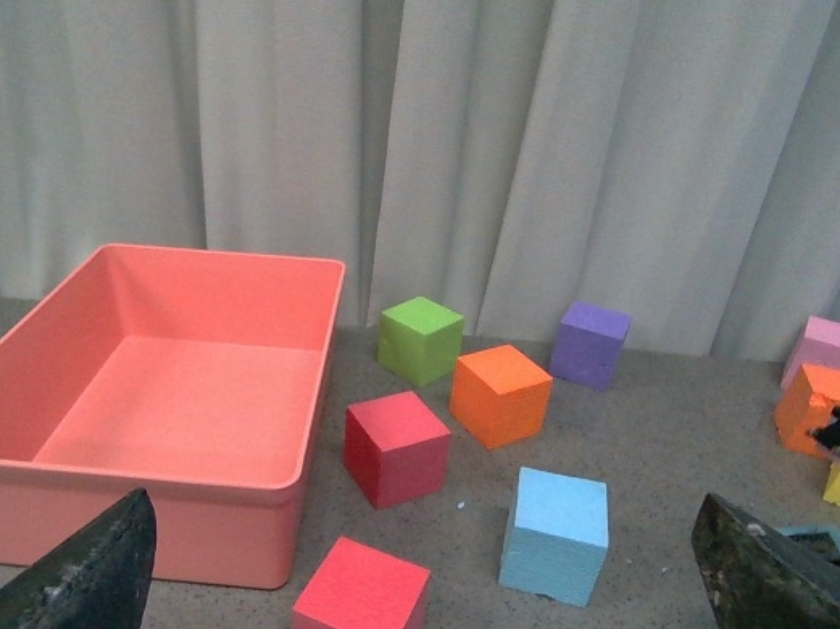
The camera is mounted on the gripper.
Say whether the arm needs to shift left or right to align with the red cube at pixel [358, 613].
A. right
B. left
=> B. left
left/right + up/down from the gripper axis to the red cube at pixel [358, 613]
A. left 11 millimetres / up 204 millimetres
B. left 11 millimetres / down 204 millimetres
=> B. left 11 millimetres / down 204 millimetres
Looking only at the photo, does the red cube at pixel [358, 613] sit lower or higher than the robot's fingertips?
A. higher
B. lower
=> B. lower
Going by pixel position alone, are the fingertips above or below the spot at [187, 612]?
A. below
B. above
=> B. above
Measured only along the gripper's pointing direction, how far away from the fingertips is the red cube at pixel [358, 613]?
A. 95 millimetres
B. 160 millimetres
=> B. 160 millimetres
